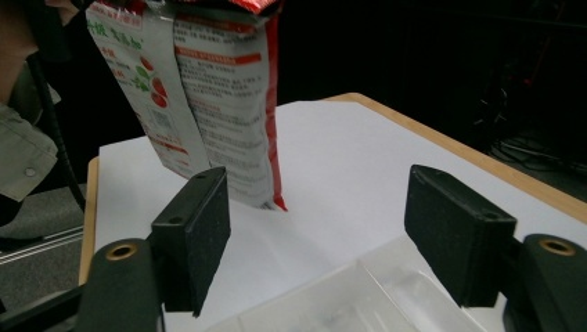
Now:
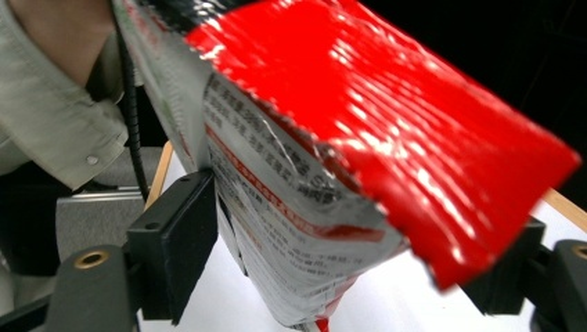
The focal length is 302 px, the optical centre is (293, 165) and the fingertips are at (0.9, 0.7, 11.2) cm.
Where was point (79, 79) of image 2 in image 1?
[3, 100]
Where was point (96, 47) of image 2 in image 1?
[17, 70]
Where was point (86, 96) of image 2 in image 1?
[16, 113]
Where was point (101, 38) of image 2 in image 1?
[22, 60]
